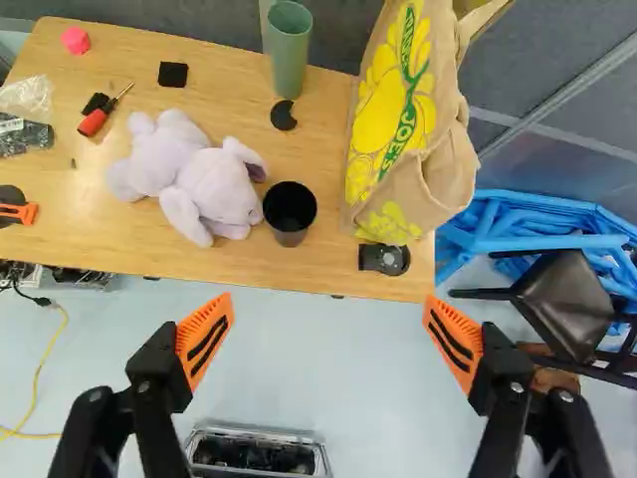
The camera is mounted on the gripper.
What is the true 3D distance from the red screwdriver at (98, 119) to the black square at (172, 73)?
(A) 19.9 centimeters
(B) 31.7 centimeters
A
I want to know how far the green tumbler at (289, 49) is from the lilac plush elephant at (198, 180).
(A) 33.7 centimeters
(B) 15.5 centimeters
A
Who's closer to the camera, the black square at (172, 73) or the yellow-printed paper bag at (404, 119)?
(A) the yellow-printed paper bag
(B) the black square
A
